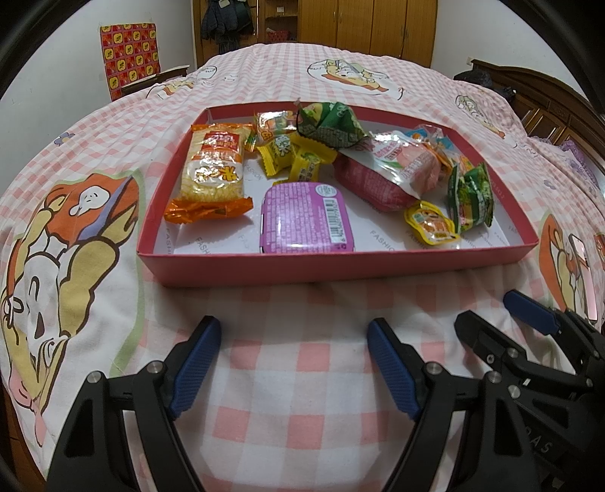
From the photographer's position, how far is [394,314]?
11.2 cm

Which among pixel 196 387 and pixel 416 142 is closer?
pixel 196 387

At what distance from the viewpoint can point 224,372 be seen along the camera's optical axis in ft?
0.316

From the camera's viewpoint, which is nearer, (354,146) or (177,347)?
(177,347)

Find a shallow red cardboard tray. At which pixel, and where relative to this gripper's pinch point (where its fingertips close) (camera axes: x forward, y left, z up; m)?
(332, 261), offset (-0.033, -0.017, 0.033)

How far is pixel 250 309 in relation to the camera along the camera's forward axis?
4.46 inches

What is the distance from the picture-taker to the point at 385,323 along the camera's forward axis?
100 mm

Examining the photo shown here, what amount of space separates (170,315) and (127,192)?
0.110 m

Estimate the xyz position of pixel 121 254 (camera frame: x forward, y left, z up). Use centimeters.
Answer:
(12.4, 11.5, 0.3)

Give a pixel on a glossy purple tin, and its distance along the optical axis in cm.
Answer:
(306,218), 11.9 cm

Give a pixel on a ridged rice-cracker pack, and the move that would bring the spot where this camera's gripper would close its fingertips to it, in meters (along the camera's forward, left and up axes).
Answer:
[213, 167], offset (-0.003, 0.048, 0.090)

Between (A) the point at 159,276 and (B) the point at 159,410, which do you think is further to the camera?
(A) the point at 159,276

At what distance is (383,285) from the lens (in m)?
0.119

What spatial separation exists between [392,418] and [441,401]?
0.149ft

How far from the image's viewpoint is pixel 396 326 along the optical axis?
0.359 feet

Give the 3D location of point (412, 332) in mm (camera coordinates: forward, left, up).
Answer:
(105, -63, -38)

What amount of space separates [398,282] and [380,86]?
0.683 metres

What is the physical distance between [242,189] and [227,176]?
0.012m

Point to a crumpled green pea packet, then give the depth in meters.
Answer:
(332, 124), 0.130 meters

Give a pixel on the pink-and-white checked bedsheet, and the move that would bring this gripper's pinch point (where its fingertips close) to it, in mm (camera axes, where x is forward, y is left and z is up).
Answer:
(303,397), offset (-39, -5, -28)

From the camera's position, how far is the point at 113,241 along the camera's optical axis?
124 mm

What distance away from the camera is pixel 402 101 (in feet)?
1.422
